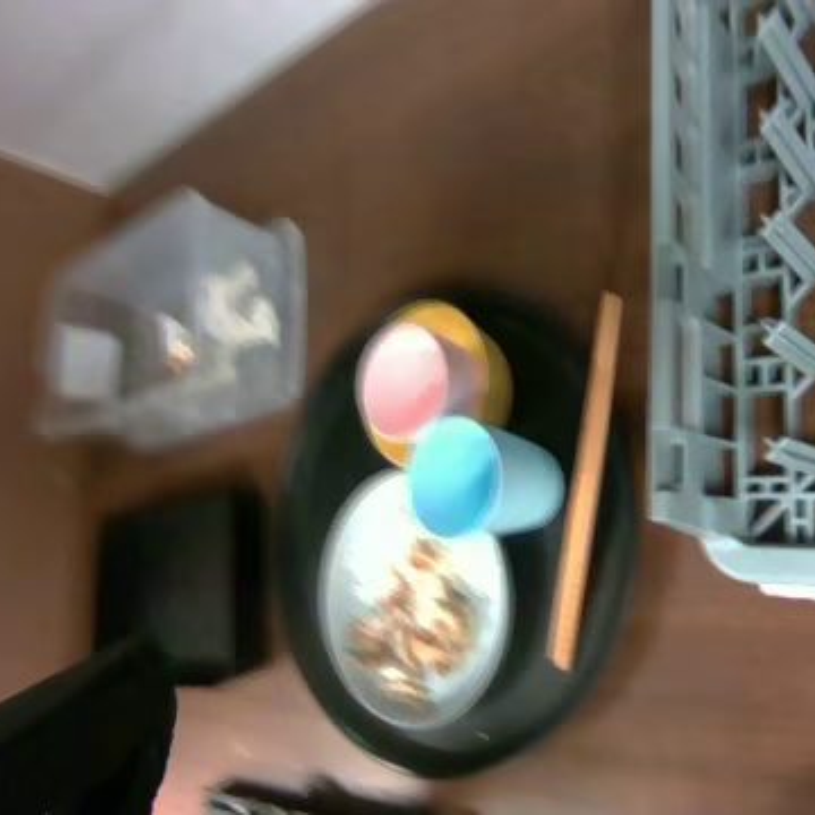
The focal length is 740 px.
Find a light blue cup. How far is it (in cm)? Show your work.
Position in the image: (487, 483)
Edges: (408, 480), (559, 469)
Size in the image = sqrt((559 - 408)^2 + (480 - 469)^2) = 151 px
True size ≈ 10.0 cm
Depth = focal length * true size / size in the image = 740 * 10.0 / 151 = 49.0 cm
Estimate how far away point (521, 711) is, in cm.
48.4
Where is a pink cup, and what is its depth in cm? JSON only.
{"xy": [417, 383], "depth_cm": 52.0}
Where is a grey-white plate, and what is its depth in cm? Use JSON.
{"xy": [376, 530], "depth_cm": 58.3}
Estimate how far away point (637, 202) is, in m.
0.493
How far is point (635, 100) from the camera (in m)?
0.508
